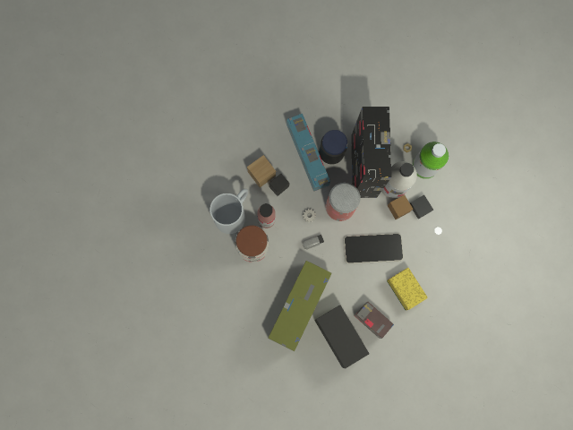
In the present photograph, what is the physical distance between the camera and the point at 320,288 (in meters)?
1.529

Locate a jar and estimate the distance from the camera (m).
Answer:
(333, 147), 1.573 m

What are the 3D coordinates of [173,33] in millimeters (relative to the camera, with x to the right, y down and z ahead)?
(-298, -476, 1723)

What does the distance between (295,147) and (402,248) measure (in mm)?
369

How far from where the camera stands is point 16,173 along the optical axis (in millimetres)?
1643

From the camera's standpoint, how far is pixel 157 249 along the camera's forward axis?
1.613 meters

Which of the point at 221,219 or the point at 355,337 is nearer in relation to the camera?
the point at 355,337

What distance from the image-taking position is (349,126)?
1684 mm

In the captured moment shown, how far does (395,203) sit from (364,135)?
228 mm

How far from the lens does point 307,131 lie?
5.357 feet

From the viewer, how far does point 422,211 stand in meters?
1.622

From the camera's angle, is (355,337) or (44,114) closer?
(355,337)

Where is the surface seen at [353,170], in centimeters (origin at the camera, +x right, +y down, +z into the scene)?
(16.6, -11.0, 163.3)

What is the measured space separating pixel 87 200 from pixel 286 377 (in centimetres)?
65.7

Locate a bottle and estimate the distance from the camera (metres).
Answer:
(400, 180), 1.515 metres

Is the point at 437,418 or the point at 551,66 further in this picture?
the point at 551,66

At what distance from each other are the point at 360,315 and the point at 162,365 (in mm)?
485

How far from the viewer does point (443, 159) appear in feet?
5.094

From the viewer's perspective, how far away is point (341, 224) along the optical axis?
5.363 ft
